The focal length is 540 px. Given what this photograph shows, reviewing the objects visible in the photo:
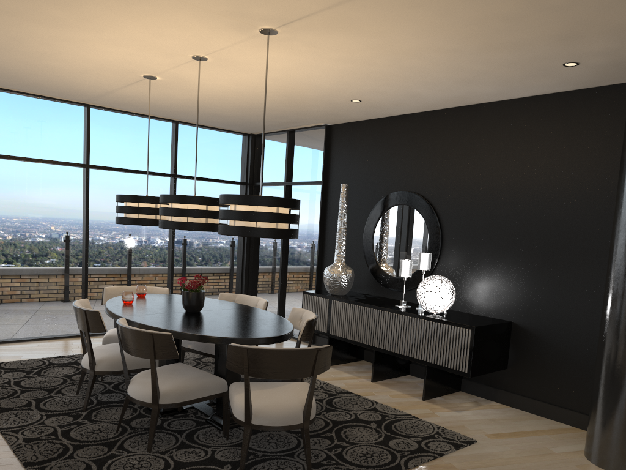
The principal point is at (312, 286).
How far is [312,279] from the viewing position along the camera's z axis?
22.6ft

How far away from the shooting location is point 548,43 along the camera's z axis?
11.1 ft

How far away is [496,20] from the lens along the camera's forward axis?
3.08 m

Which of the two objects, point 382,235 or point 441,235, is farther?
point 382,235

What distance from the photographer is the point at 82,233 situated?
21.0 feet

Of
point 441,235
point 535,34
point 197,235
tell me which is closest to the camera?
point 535,34

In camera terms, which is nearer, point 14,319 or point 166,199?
point 166,199

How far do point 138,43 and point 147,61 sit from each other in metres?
0.45

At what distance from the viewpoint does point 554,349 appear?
457 centimetres

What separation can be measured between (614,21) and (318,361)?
2.52 meters

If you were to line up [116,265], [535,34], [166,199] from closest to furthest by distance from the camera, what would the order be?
[535,34]
[166,199]
[116,265]

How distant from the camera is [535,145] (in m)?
4.64

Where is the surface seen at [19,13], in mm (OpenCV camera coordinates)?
(-1874, -1740, 3443)

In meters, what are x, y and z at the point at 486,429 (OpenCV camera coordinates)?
(1.37, 1.13, 4.25)

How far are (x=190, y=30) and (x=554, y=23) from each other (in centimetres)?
224

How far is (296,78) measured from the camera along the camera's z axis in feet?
15.0

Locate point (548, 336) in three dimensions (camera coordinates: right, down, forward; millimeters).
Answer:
(2011, 427, 4605)

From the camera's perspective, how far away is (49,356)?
5.58 meters

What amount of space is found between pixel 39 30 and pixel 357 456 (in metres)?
3.64

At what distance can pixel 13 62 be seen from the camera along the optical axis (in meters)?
4.61

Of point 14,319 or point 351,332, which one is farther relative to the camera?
point 14,319

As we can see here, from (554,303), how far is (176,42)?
3.61m

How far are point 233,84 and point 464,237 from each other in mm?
2591
